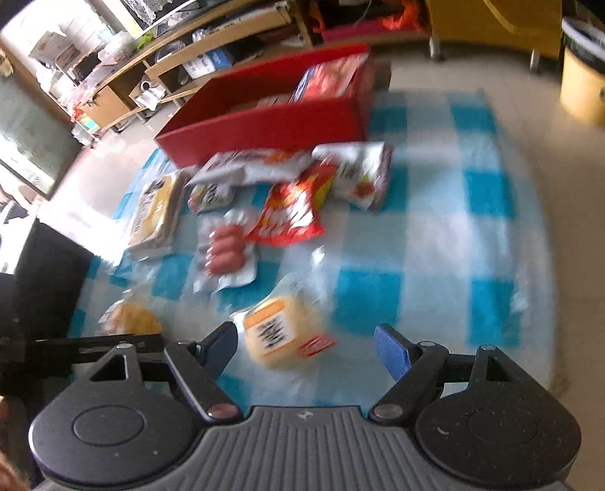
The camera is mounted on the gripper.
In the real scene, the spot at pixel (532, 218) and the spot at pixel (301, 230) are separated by 8.8in, point to point.
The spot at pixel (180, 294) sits 11.2in from the camera.
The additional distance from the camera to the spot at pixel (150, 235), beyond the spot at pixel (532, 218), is 4.5in.
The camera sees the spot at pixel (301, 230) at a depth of 9.6in.
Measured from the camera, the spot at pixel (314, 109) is 9.7in away.
